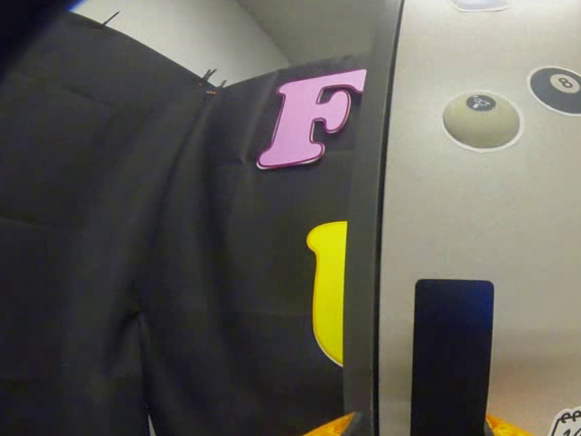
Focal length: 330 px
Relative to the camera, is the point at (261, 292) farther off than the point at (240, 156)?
no
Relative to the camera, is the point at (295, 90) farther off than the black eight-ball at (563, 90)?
yes
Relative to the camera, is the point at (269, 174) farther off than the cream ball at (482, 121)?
yes
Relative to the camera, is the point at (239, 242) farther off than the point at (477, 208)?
yes
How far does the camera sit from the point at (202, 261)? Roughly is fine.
811 mm
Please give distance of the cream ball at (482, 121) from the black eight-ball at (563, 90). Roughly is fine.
65 mm
